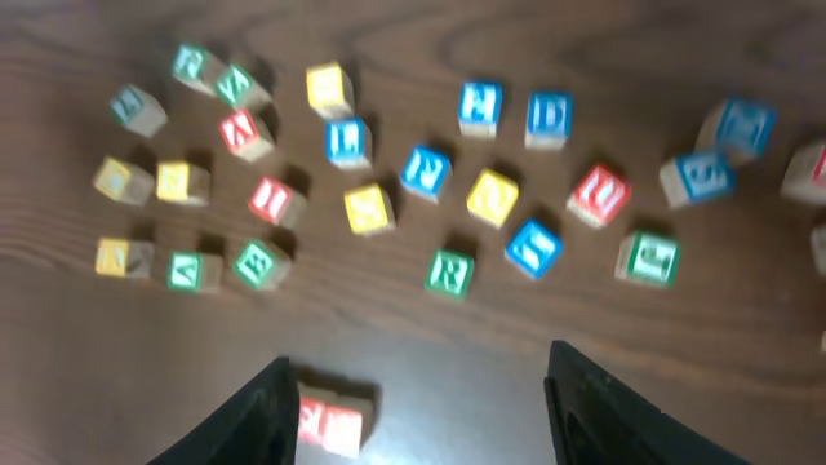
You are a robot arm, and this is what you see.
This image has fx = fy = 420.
| the yellowish cube at (494, 193) to the light-wood cube at (182, 178) dist | 10.5 inches. |
| the yellowish cube at (494, 193) grip opening | 1.3 inches. |
| larger camera distance the light-wood cube at (182, 178) or the yellowish cube at (494, 193) | The light-wood cube. |
